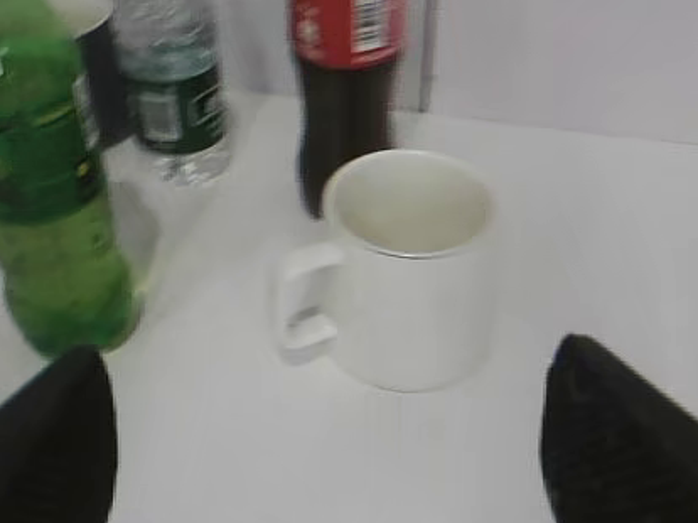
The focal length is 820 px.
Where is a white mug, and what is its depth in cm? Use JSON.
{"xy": [402, 272], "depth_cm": 34.4}
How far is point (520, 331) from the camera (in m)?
0.40
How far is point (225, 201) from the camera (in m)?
0.51
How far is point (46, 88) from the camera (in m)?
0.34
